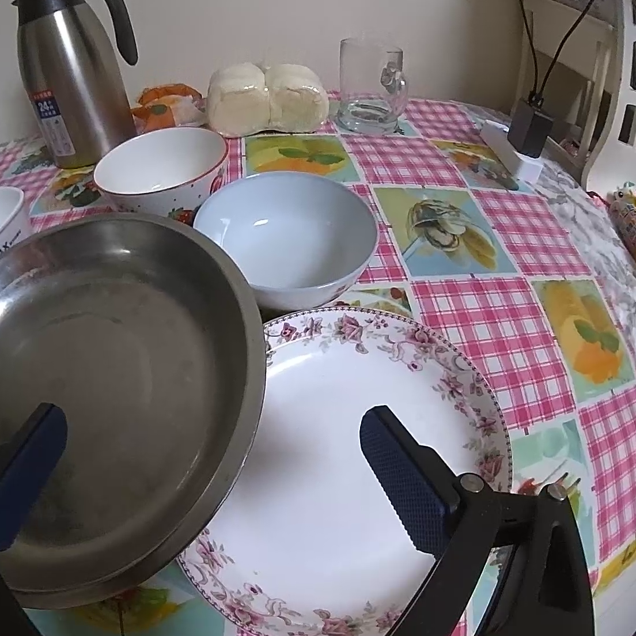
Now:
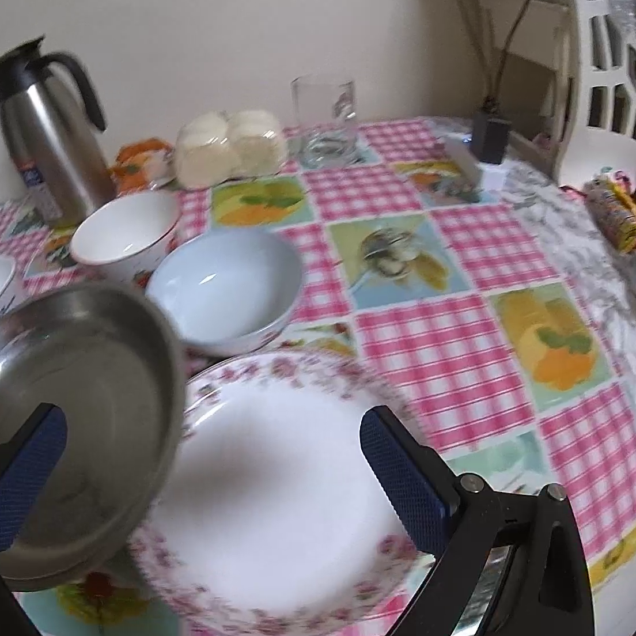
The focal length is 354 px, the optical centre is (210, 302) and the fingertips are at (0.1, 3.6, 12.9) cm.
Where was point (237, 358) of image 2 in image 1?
[298, 314]
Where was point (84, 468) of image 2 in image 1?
[106, 440]
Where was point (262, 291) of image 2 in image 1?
[320, 243]
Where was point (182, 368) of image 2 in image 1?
[254, 317]
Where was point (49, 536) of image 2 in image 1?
[57, 529]
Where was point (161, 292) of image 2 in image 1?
[210, 230]
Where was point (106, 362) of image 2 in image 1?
[136, 309]
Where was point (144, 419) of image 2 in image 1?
[188, 378]
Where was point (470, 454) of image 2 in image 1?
[524, 437]
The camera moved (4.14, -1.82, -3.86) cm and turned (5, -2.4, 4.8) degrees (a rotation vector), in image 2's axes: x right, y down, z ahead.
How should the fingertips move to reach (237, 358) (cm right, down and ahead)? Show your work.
In image 1: (298, 314)
Lens distortion: small
With the camera's turn undone = (298, 314) rotated by (-5, 2.4, -4.8) degrees = (317, 337)
Disparity in x = 317 - 237 = 80 px
Pixels from centre = 317 - 210 = 107 px
Depth = (focal length * move right - pixels from centre * move ahead) / disparity = (354 * 4.14 - 107 * (-3.86)) / 80 = (1465.56 - (-413.02)) / 80 = 1878.58 / 80 = 23.5 cm
Right of the camera = (x - centre x) * depth / focal length = (237 - 210) * 23.5 / 354 = 1.8 cm
Down from the camera = (y - centre y) * depth / focal length = (358 - 302) * 23.5 / 354 = 3.7 cm
Offset = (right, down, depth) - fingertips = (1.8, 3.7, 23.5) - (0.1, 3.6, 12.9) = (1.7, 0.1, 10.6) cm
Between the fingers? no
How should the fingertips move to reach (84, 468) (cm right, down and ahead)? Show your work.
In image 1: (106, 440)
Lens distortion: too large to triangulate
Estimated depth ≈ 19.8 cm
Right of the camera ≈ -8.0 cm
Down from the camera ≈ 10.6 cm
Offset = (right, down, depth) - fingertips = (-8.0, 10.6, 19.8) - (0.1, 3.6, 12.9) = (-8.1, 7.0, 6.9) cm
Between the fingers? no
